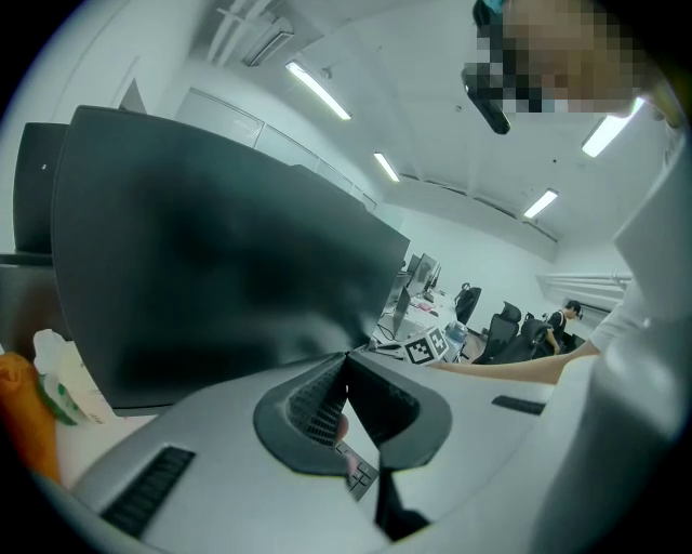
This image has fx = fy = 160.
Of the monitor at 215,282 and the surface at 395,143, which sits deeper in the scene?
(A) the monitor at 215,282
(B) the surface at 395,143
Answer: B
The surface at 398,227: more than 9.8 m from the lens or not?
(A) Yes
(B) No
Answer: B
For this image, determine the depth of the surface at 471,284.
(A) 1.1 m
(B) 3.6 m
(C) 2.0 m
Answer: B
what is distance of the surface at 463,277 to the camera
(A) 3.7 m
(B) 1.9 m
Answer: A
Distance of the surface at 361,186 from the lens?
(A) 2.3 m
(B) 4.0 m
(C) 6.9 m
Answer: B
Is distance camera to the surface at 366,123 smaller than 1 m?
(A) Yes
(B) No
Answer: B
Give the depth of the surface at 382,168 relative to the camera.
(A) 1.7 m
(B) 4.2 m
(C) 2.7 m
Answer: B
